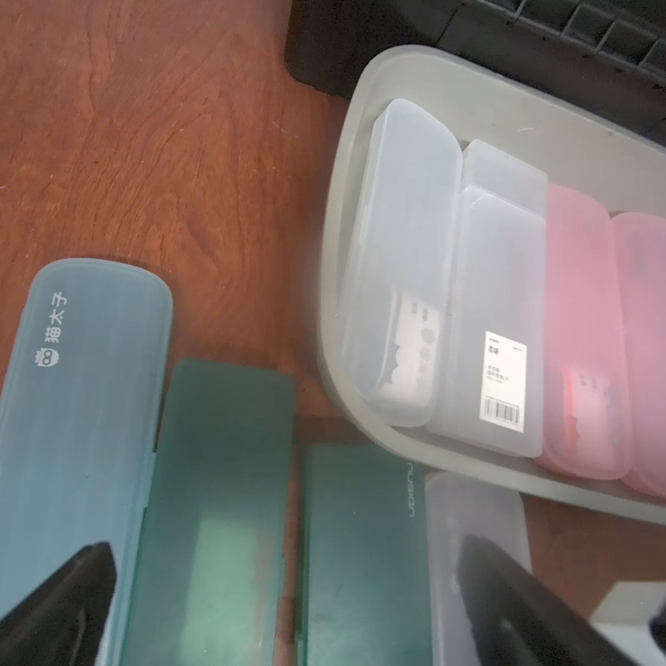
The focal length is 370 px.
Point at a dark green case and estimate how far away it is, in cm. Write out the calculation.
Pixel: (366, 590)
Edge pixels: (304, 555), (427, 555)
Size in the image = 427 - 304 = 123 px
Real size ≈ 6.8 cm
Distance from the camera = focal length * real size / size in the image = 370 * 6.8 / 123 = 20.5 cm
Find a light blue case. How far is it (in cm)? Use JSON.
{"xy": [62, 489], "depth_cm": 18.0}
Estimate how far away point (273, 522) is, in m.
0.191
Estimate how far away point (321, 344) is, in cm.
18.1
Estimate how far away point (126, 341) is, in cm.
20.4
